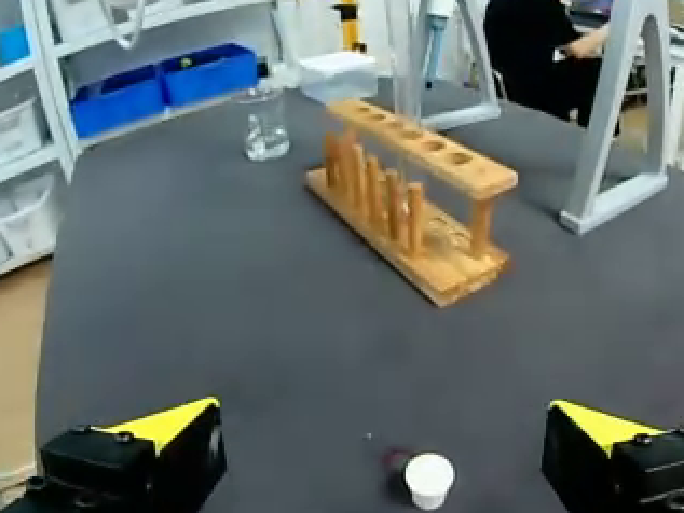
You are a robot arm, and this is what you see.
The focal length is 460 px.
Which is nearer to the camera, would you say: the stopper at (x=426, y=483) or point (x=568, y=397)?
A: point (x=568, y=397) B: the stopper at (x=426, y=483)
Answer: B: the stopper at (x=426, y=483)
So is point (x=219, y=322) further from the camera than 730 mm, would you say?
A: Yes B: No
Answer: B: No
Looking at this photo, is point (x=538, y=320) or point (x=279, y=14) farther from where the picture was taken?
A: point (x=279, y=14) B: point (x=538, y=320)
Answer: A: point (x=279, y=14)
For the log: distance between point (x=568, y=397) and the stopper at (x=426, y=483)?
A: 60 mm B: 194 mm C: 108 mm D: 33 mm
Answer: C: 108 mm
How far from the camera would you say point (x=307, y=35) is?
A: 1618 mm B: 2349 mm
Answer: B: 2349 mm
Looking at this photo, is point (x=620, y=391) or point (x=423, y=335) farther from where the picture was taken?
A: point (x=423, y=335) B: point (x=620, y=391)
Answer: A: point (x=423, y=335)
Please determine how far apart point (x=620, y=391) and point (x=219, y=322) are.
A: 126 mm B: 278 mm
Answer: B: 278 mm
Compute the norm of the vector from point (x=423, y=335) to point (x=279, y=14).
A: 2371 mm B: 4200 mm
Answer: A: 2371 mm
